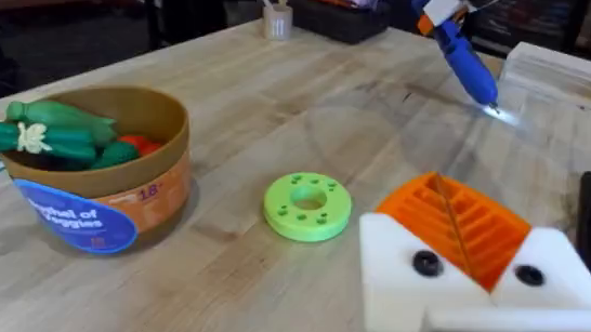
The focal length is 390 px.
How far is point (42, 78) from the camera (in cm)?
228.1
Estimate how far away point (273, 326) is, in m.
0.30
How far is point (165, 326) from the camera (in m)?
0.29
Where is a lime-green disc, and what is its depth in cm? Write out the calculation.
Pixel: (306, 206)
Edges: (264, 207), (351, 207)
Apparent size = 351 - 264 = 87 px
Physical size: about 8.5 cm
Depth = focal length * physical size / apparent size = 390 * 8.5 / 87 = 38.1 cm
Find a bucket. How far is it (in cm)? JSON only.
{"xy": [109, 209], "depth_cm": 29.7}
